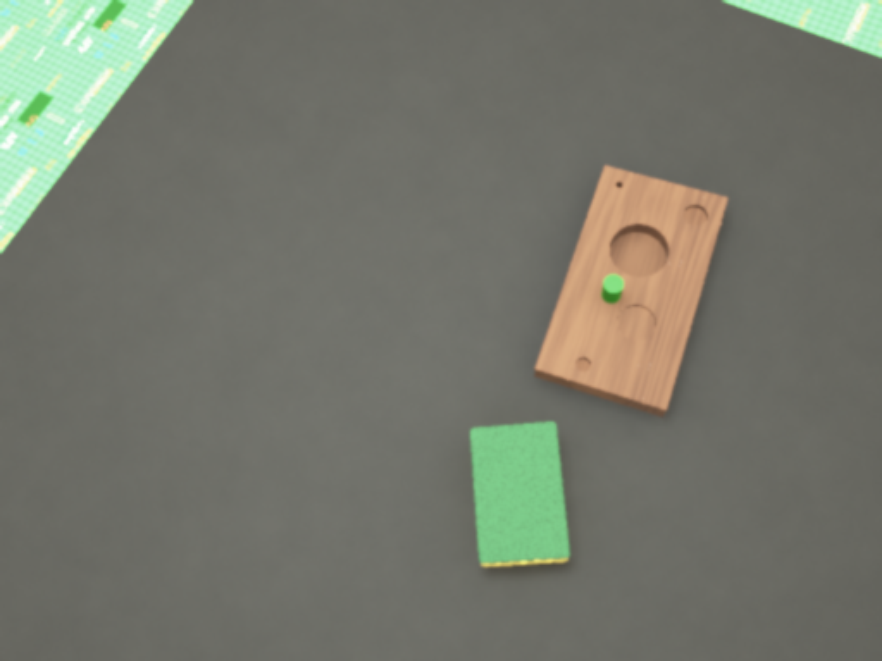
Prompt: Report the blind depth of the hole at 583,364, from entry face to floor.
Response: Approximately 0.005 meters

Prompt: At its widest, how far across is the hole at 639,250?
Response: Approximately 0.054 meters

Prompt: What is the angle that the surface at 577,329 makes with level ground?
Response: Approximately 0°

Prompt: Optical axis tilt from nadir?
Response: Approximately 21°

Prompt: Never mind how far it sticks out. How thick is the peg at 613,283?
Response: Approximately 0.018 meters

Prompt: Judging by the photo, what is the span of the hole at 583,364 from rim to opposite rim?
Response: Approximately 0.013 meters

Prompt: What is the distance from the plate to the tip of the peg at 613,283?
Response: Approximately 0.025 meters

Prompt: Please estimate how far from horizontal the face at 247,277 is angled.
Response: Approximately 0°

